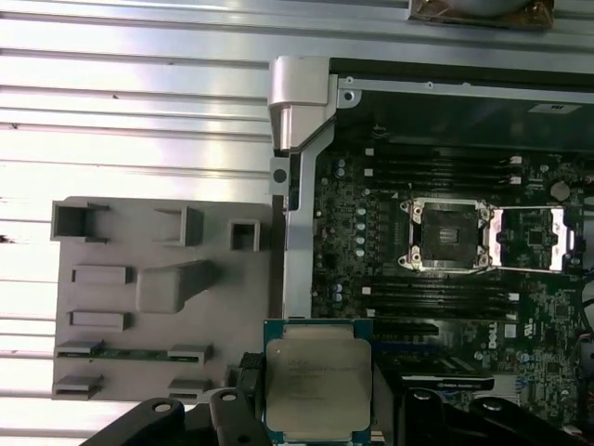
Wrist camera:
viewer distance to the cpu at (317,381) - 14.4 cm.
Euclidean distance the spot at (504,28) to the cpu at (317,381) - 44.9 cm.
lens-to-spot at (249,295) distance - 38.1 cm.
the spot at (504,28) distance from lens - 40.8 cm.
